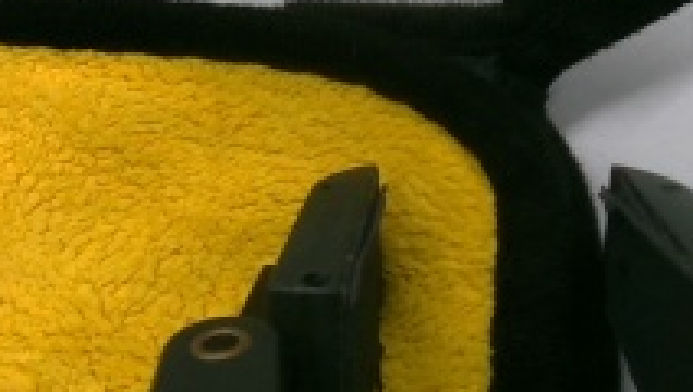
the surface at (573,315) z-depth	8.9 cm
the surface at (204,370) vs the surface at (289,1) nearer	the surface at (204,370)
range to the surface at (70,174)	10.8 cm
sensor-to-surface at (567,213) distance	9.2 cm
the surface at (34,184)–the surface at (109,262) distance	1.8 cm
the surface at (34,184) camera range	10.9 cm
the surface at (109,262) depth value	10.3 cm
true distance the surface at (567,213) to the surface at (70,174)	7.1 cm
